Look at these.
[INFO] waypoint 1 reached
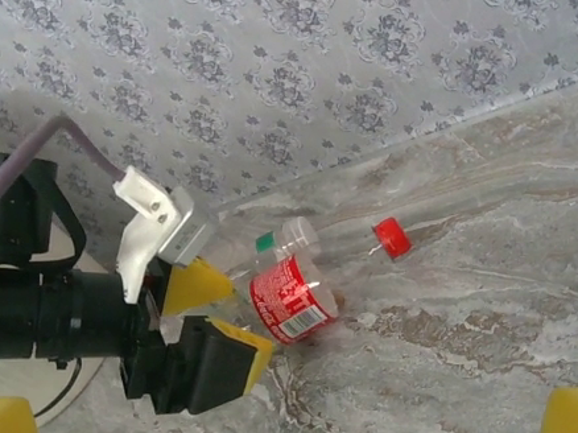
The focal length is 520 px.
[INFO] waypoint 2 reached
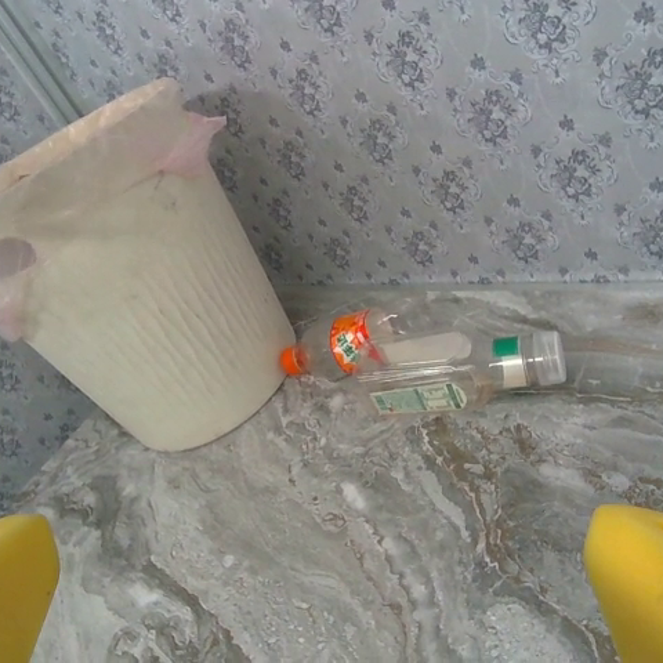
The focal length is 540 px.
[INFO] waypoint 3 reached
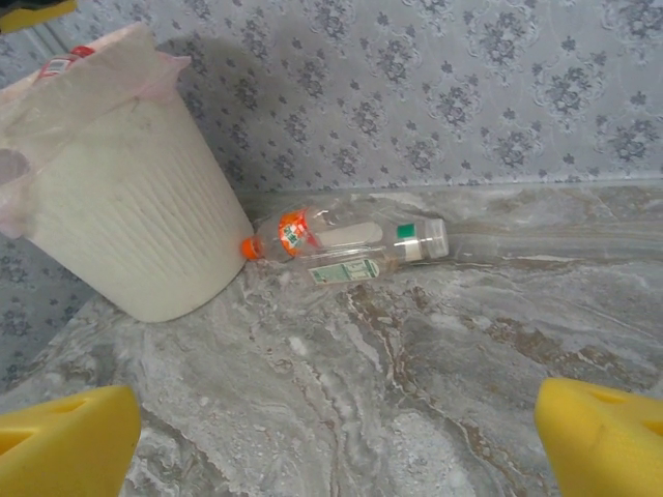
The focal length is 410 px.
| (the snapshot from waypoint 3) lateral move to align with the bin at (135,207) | left 212 mm |
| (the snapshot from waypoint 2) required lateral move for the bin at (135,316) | left |
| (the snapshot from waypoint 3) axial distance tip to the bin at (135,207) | 341 mm |
